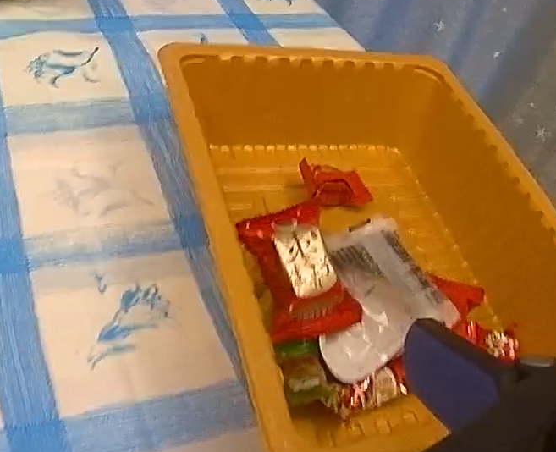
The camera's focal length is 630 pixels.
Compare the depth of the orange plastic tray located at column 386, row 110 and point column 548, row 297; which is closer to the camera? point column 548, row 297
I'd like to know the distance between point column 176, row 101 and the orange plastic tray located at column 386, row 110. 17.7 cm
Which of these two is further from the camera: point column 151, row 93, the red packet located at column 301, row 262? point column 151, row 93
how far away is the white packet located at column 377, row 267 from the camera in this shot 33.9 cm
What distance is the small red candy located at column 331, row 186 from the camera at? 40.2 cm
